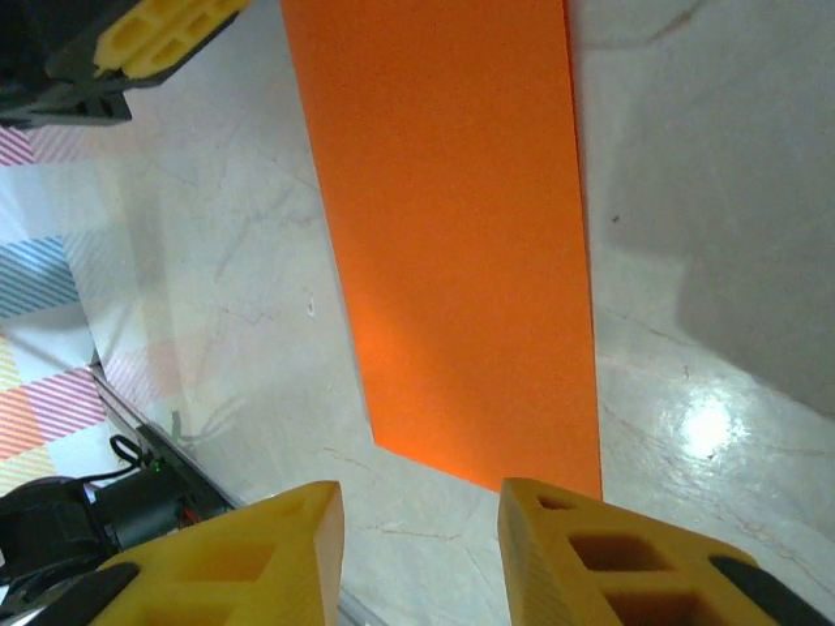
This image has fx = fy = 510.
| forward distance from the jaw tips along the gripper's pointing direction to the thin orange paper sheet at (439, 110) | 7.8 cm |
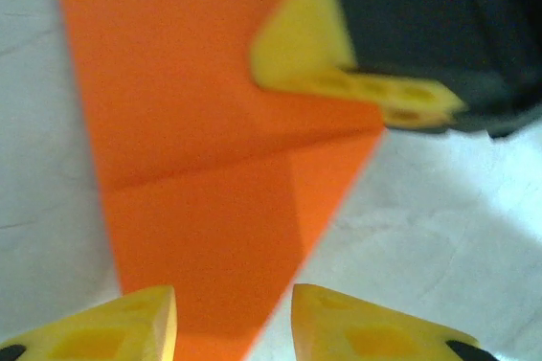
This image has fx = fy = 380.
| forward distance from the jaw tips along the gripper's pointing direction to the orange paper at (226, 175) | 3.9 cm |
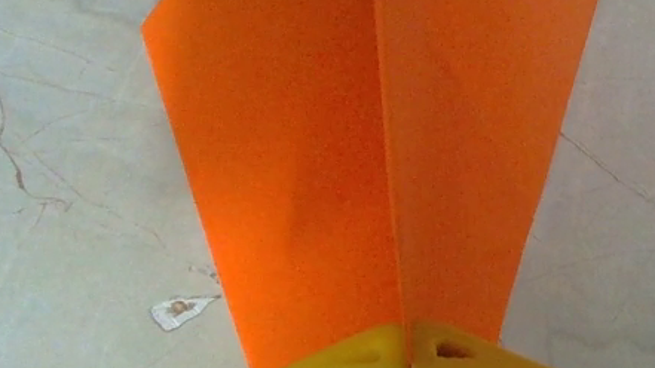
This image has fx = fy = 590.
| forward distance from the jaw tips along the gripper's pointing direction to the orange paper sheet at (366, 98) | 4.3 cm |
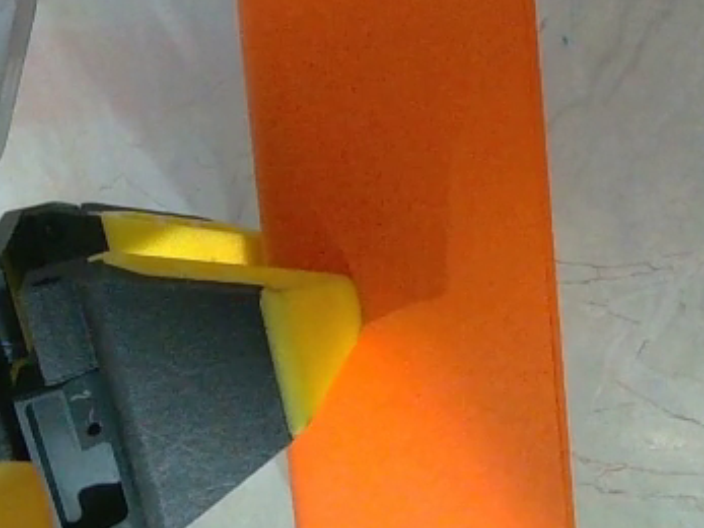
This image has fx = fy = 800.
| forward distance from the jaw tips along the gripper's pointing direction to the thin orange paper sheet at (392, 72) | 12.6 cm |
